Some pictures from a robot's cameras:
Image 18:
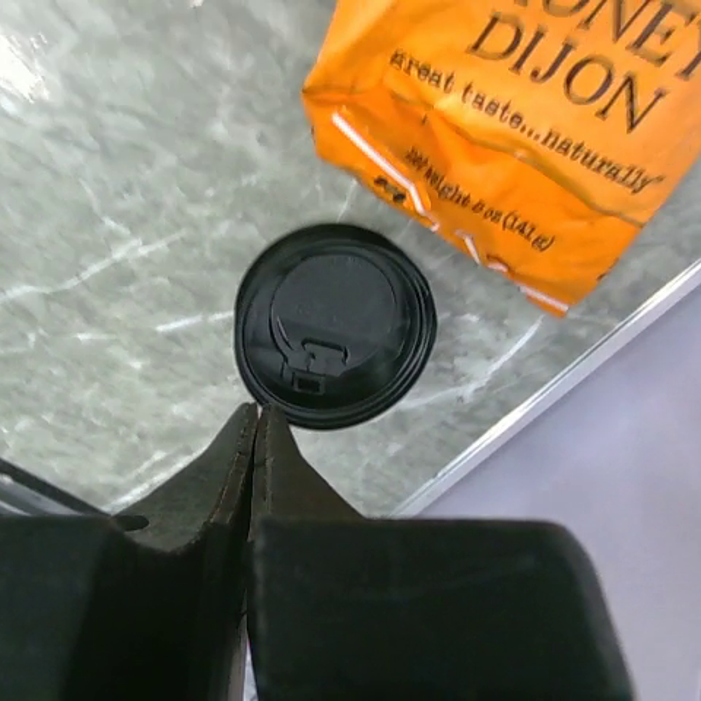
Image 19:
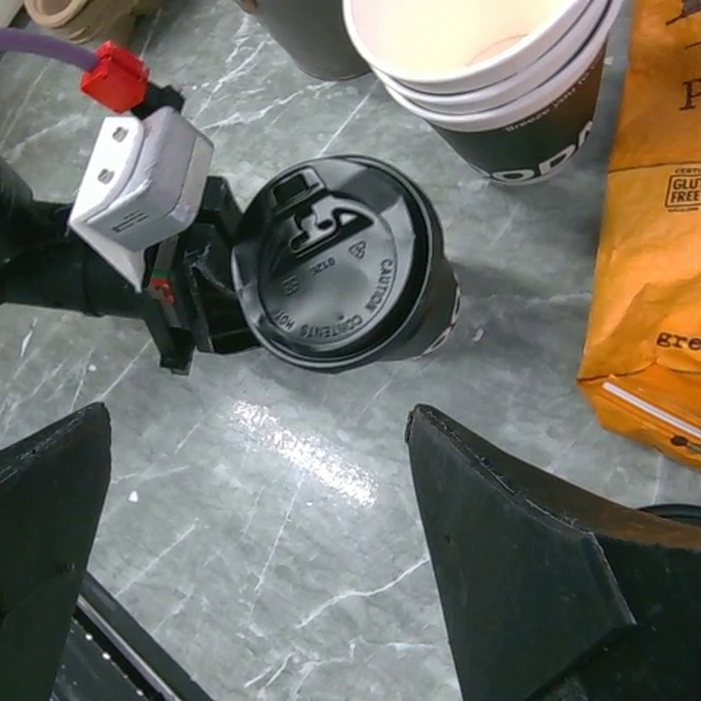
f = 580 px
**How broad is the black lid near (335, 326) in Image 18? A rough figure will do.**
9 cm or so.

